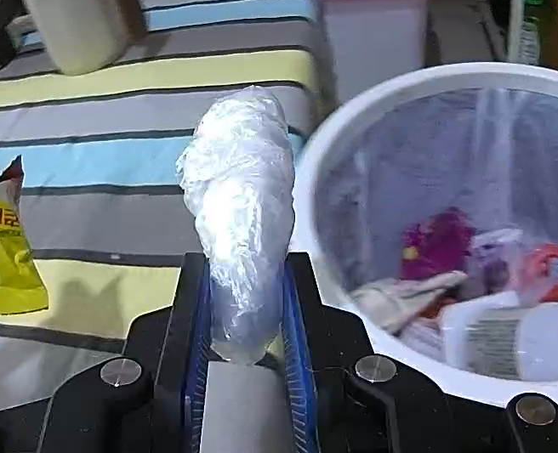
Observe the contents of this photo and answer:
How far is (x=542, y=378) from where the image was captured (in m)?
0.239

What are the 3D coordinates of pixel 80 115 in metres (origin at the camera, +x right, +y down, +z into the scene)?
(-0.150, -0.081, 0.368)

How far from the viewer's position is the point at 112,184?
30.8 cm

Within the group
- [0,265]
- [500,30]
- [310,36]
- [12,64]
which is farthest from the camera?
[500,30]

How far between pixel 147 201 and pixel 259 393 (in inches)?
5.37

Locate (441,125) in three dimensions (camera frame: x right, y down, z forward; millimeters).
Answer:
(115, -68, 349)

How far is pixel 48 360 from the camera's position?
228mm

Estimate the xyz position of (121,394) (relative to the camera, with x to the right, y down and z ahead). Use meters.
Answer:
(-0.024, 0.027, 0.076)

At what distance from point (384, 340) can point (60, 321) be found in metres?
0.155

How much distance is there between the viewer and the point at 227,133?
0.416ft

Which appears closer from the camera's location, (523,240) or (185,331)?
(185,331)

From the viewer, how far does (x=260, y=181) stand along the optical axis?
0.118 m

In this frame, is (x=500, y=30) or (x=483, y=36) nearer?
(x=500, y=30)

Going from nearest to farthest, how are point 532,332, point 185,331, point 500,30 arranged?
point 185,331 < point 532,332 < point 500,30

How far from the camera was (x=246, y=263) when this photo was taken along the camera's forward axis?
4.35 inches

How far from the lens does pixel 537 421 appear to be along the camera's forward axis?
0.234ft

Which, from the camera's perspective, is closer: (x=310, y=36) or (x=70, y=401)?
(x=70, y=401)

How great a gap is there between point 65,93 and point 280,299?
35.5cm

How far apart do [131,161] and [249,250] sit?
0.232 m

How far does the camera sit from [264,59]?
15.14 inches

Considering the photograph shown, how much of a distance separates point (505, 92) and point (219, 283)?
0.296 metres

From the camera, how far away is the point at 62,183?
0.317 metres

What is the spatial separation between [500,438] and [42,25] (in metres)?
0.431
